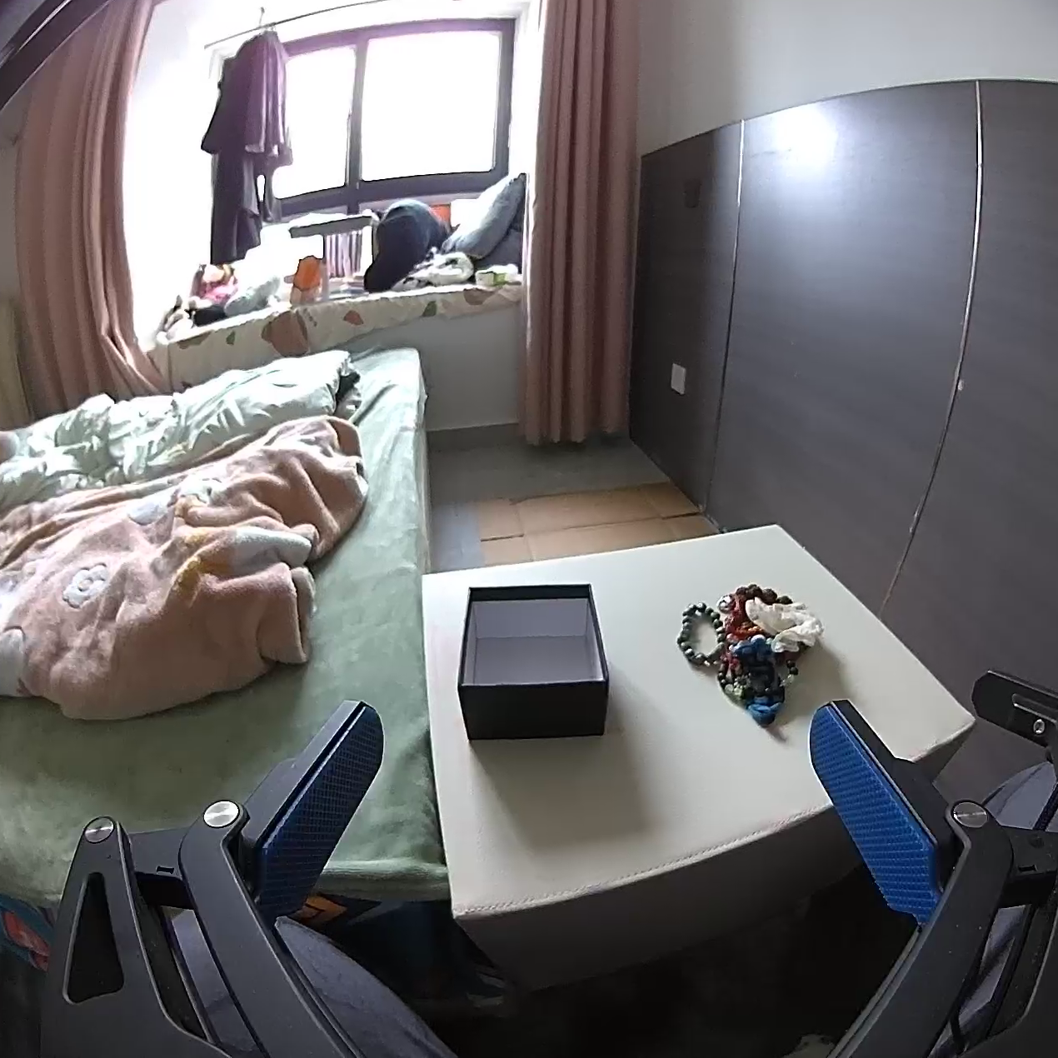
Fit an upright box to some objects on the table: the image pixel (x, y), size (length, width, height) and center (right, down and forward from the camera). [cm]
1. black open box: [533, 664], [12.1, 11.5, 5.9], [0.1, 10.0, 38.8] cm

